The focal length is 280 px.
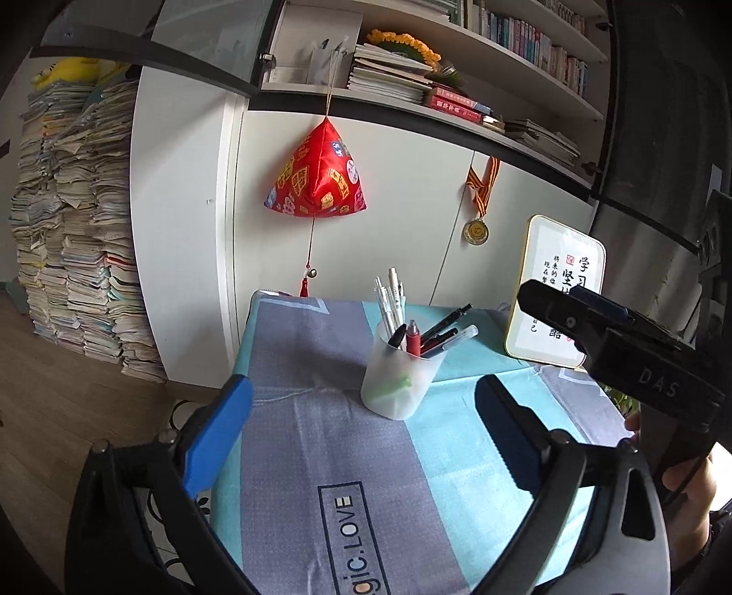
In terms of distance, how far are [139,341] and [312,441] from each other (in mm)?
833

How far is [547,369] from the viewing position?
15.55 inches

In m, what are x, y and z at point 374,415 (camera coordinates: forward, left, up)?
(0.280, -0.008, -0.124)

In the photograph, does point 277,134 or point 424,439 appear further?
point 277,134

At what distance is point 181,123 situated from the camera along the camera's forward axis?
1.229 feet

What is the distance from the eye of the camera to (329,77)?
1.491 ft

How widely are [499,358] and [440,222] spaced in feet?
1.204

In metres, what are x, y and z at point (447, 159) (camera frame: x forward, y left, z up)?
(0.564, -0.180, 0.316)

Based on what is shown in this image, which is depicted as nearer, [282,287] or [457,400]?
[457,400]

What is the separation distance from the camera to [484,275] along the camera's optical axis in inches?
29.18

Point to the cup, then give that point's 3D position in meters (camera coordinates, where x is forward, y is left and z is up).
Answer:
(400, 371), at (0.245, -0.030, -0.065)

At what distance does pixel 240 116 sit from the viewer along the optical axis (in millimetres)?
444

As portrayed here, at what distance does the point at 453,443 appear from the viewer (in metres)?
0.261

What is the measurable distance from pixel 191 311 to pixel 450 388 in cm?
60.3

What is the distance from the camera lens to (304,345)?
1.151ft

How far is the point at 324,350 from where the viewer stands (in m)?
0.353

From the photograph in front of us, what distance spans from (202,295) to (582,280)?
790 mm

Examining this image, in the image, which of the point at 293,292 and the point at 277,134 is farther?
the point at 293,292
